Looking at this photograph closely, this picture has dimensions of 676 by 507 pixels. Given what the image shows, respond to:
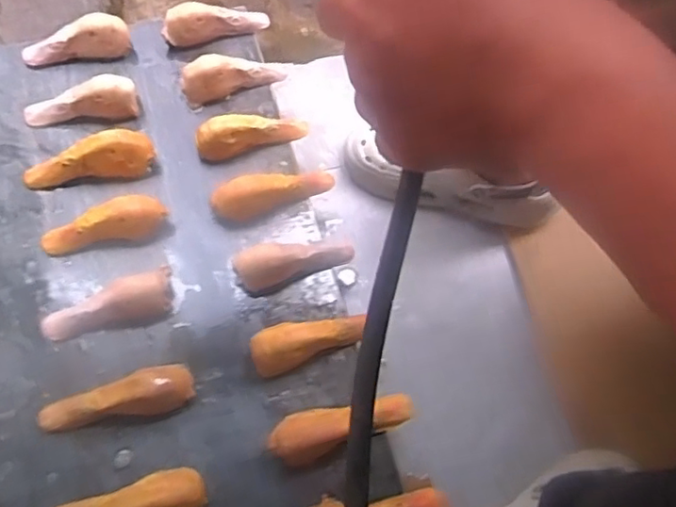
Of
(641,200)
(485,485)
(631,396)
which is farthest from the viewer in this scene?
(631,396)

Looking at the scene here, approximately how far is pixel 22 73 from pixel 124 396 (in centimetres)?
44.3

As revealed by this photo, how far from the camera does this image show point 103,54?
737 millimetres

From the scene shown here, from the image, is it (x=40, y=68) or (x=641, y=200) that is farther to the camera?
(x=40, y=68)

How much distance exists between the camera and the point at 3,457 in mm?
566

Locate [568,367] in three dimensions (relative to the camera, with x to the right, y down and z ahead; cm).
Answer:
(28.1, 13.9, 71.2)

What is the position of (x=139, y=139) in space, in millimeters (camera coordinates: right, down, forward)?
(-226, -129, 664)

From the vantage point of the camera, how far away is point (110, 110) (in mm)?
709

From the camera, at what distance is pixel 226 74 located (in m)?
0.726

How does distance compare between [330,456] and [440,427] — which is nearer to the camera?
[330,456]

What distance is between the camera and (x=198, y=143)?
27.20 inches

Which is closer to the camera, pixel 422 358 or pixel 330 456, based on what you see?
pixel 330 456

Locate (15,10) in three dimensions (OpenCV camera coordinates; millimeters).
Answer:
(-521, -392, 945)

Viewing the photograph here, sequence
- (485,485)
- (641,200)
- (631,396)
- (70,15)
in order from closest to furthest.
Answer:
(641,200) < (485,485) < (631,396) < (70,15)

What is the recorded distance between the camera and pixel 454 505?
60.0cm

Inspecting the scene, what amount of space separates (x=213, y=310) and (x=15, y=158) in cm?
30.0

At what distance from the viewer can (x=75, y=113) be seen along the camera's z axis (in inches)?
27.49

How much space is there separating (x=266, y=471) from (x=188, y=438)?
0.087 metres

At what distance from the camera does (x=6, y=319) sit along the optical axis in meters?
0.612

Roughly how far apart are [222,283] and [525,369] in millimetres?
379

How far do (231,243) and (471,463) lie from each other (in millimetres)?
360

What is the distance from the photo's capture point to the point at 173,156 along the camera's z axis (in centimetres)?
70.9

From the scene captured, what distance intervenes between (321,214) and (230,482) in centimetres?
34.3
